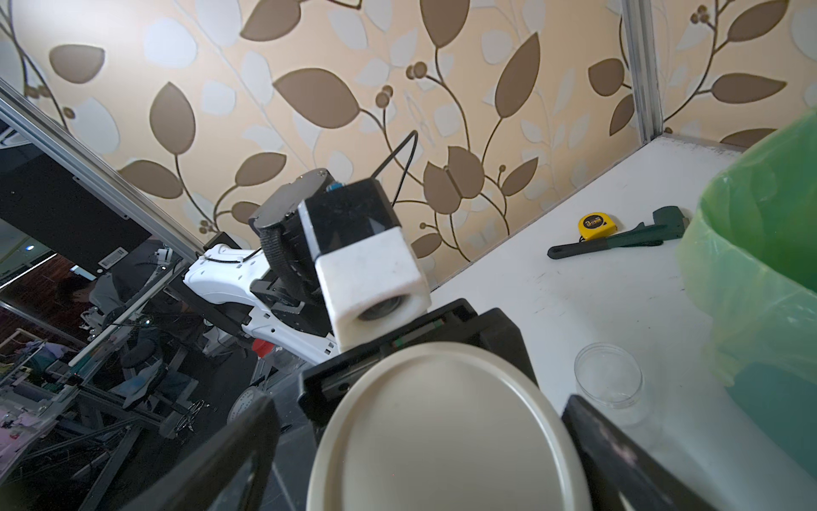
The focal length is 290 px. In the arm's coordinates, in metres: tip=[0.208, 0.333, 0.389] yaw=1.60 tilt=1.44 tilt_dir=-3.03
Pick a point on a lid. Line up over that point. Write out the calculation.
Lid: pixel (442, 433)
Spot straight below the gripper: (418, 414)
Offset right in the picture ≈ 0.007 m
Offset up in the picture ≈ -0.005 m
Picture right, in the arm's axes = (cos(yaw), sin(yaw)) = (cos(1.60), sin(1.60)) = (-0.029, 1.000)
Picture up, in the arm's axes = (-sin(yaw), cos(yaw)) = (-1.000, -0.029)
Move = offset right · picture right + offset up · picture up = 0.007 · (-0.029, 1.000) + (-0.005) · (-1.000, -0.029) = (0.005, 0.007) m
Goal = tip + move = (0.208, 0.333) + (0.005, 0.007) = (0.213, 0.340) m
Distance to move = √(0.005² + 0.007²) = 0.009 m
Already lined up (within 0.02 m)? 0.009 < 0.02, so yes
